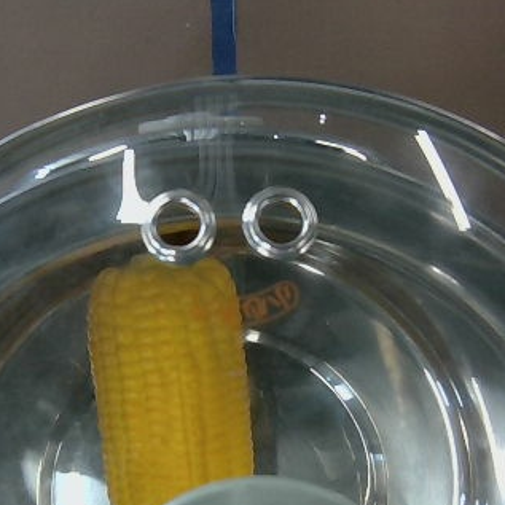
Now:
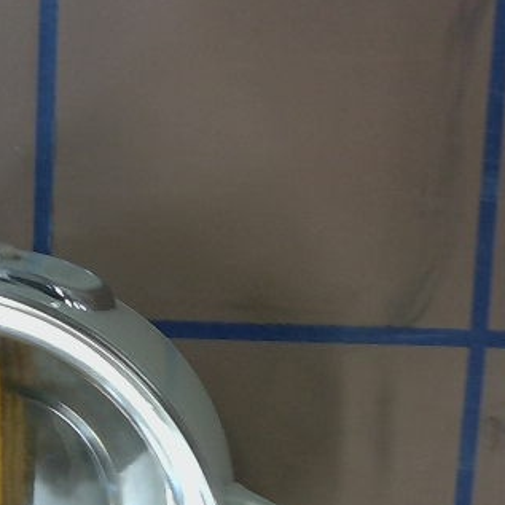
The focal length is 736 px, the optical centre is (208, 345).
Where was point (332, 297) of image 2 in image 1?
out of view
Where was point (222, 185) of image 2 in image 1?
[456, 55]
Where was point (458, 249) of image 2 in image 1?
out of view
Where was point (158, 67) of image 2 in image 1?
out of view
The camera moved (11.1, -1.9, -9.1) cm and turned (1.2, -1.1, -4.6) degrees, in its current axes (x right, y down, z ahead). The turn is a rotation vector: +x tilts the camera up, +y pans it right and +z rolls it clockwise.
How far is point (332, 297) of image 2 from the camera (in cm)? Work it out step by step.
Match in image 1: out of view, so can't triangulate
Depth ≈ 40.5 cm
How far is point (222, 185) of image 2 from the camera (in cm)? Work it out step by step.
Match in image 1: (456, 55)
Lens distortion: small
With the camera's turn undone = (456, 55) rotated by (-1.2, 1.1, 4.6) degrees = (492, 92)
Parallax in x = 492 - 222 = 270 px
Pixels from centre = 492 - 208 = 284 px
Depth = (focal length * move right - pixels from centre * move ahead) / parallax = (736 * 11.1 - 284 * (-9.1)) / 270 = (8169.6 - (-2584.4)) / 270 = 10754 / 270 = 39.8 cm
